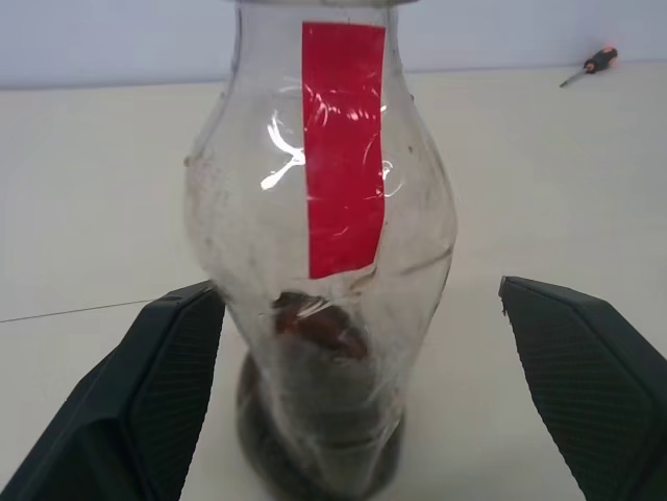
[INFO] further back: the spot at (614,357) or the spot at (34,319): The spot at (34,319)
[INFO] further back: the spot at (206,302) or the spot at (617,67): The spot at (617,67)
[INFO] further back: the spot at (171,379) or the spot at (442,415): The spot at (442,415)
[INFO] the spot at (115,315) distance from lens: 19.5 cm
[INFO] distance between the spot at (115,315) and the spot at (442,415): 15.5 cm
